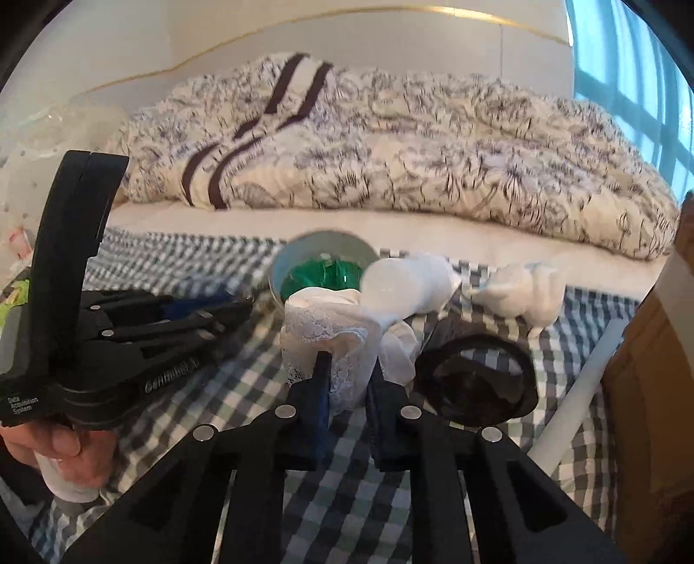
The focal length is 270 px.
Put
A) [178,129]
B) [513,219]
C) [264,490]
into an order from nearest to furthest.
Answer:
[264,490] → [513,219] → [178,129]

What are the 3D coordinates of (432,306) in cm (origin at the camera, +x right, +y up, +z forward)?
(6.1, -1.0, 18.3)

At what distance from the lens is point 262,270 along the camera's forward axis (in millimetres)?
252

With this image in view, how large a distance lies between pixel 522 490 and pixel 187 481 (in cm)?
8.6

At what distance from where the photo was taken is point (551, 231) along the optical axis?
27.0cm

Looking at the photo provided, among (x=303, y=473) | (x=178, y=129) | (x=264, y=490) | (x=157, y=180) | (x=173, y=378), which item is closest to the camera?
(x=264, y=490)

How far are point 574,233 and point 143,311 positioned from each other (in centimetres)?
46.1

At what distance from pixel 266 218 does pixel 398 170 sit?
193 mm

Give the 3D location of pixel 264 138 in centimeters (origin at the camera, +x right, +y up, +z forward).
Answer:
(-16.8, 31.6, 47.2)

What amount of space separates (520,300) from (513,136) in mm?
436

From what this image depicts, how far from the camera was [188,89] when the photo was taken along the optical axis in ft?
1.833

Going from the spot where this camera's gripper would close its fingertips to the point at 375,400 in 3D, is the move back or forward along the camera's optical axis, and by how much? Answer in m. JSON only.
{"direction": "back", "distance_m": 0.042}

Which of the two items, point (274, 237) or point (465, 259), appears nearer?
point (465, 259)

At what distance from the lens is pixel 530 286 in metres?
0.154

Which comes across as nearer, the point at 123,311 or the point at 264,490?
the point at 264,490

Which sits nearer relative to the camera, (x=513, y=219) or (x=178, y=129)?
(x=513, y=219)

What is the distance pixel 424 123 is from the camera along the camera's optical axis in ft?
1.567

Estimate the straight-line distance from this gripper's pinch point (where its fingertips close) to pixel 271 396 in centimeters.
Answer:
6.0

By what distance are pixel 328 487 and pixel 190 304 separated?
0.138 metres

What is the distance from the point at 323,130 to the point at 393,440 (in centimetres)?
60.0

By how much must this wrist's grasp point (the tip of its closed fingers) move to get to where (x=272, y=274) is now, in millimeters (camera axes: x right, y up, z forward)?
(-52, 49, 53)

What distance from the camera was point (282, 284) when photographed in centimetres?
18.9

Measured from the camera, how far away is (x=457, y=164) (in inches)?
11.40

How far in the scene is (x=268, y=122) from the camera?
0.539 m

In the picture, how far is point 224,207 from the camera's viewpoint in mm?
419

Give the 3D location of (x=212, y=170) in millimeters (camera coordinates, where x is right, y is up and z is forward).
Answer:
(-249, 227, 420)

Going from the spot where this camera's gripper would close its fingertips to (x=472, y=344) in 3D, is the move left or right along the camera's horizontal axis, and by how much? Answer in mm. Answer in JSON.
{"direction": "right", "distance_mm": 62}
